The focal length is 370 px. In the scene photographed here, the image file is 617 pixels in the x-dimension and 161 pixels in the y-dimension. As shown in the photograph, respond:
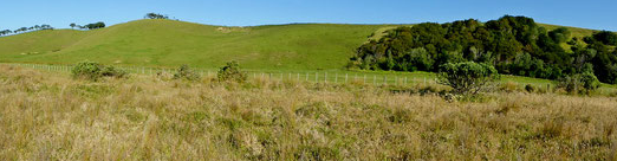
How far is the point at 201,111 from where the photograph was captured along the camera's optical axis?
33.4ft

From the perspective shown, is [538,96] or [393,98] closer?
[393,98]

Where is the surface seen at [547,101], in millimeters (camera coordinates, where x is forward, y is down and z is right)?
(17766, 775, 9411)

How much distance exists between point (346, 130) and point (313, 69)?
186 feet

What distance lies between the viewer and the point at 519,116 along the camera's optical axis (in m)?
11.4

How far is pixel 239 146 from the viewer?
696 centimetres

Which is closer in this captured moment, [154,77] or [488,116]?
[488,116]

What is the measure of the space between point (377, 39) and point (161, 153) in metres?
78.5

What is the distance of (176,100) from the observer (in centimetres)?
1218

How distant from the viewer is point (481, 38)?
3168 inches

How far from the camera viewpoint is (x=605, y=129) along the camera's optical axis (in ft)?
31.5

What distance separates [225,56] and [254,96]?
64362mm

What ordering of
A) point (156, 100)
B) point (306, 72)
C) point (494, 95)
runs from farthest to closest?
point (306, 72) → point (494, 95) → point (156, 100)

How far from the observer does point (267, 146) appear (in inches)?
278

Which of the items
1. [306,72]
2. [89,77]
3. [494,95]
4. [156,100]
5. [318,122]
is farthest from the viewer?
[306,72]

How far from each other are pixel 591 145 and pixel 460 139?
2.35 m

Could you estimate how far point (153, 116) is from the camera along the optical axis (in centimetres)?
877

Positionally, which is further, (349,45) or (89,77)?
(349,45)

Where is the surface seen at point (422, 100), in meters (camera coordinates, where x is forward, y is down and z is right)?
(16.16, 0.74, 4.27)

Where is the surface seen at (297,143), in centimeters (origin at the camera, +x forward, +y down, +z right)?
(689, 115, -29)

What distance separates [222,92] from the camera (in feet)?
52.5

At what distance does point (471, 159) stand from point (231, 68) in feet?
83.3

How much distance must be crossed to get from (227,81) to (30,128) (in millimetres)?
21654
